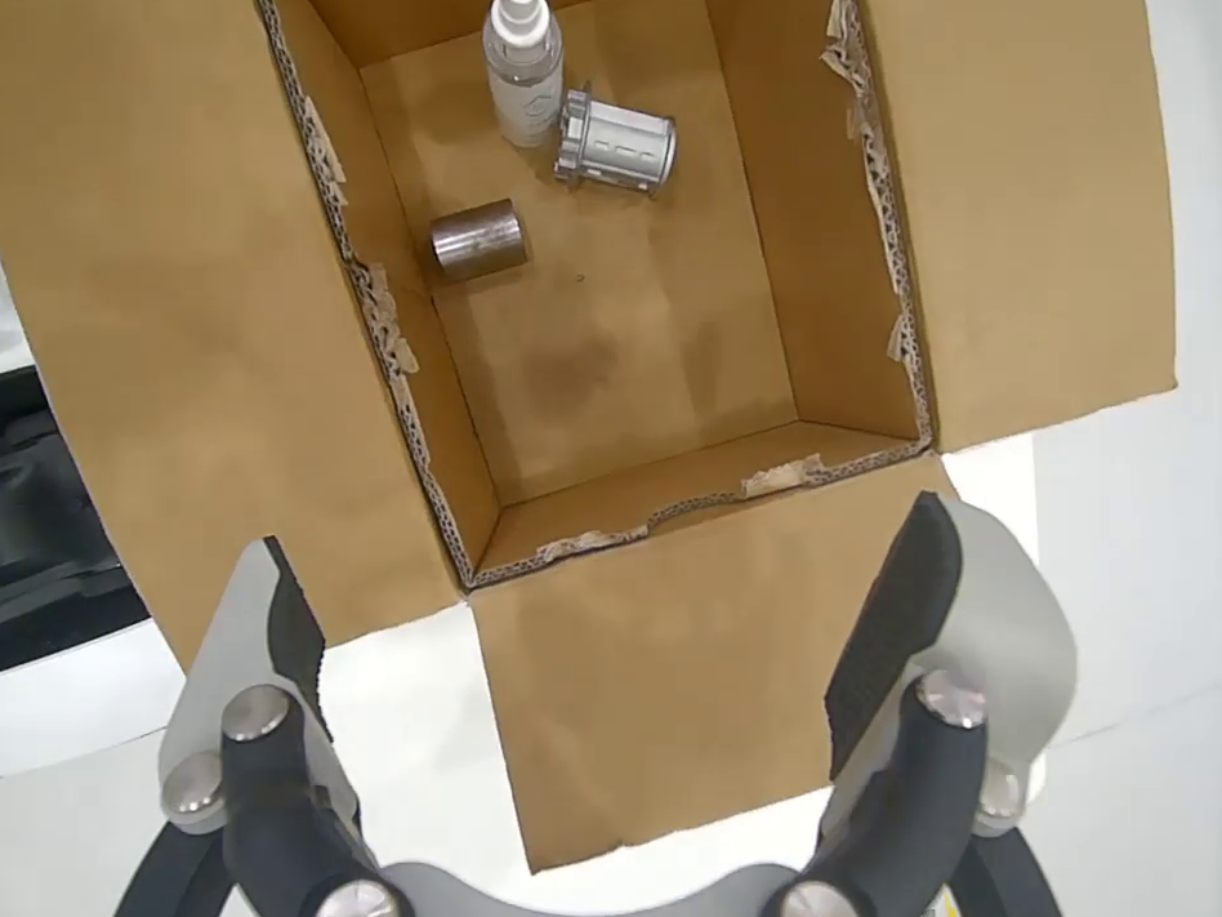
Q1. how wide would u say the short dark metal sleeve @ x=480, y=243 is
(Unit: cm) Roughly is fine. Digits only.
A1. 4

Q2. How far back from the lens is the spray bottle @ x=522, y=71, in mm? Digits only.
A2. 288

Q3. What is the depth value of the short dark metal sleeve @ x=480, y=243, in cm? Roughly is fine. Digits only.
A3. 36

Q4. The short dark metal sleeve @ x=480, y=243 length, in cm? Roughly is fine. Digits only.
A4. 5

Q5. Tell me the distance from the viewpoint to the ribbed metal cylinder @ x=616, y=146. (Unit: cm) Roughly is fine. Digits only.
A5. 35

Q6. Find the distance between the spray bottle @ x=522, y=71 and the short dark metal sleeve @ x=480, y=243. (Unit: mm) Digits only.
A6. 100

